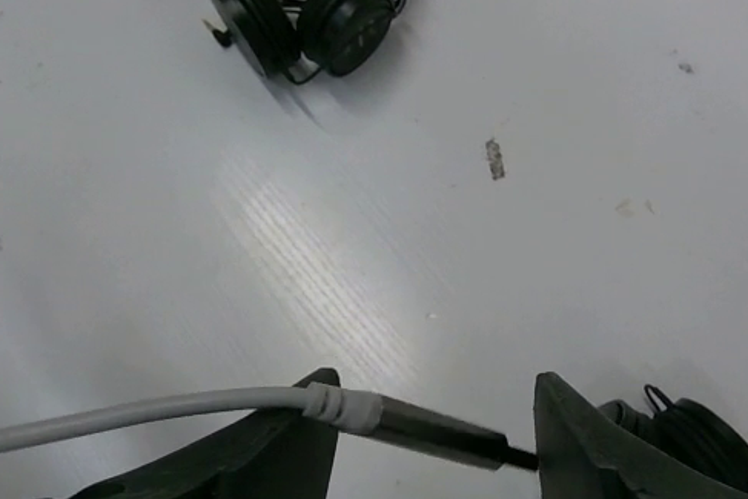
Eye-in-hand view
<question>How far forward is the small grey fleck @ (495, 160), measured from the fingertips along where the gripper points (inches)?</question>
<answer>10.8 in</answer>
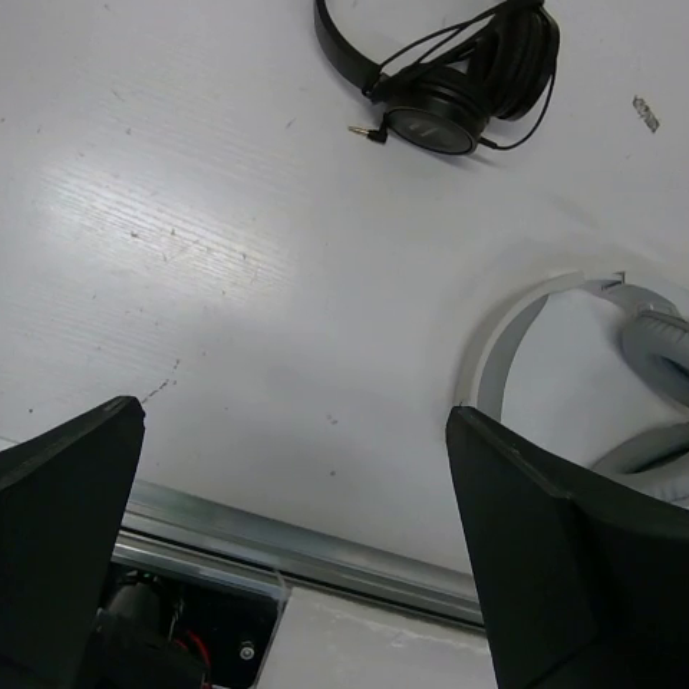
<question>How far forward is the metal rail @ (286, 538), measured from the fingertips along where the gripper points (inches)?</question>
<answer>3.0 in</answer>
